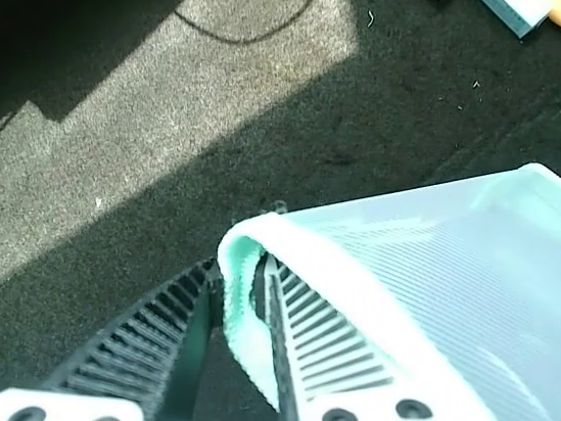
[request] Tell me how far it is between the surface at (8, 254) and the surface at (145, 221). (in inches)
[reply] 3.4 in
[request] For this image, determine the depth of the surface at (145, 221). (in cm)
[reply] 26.4 cm
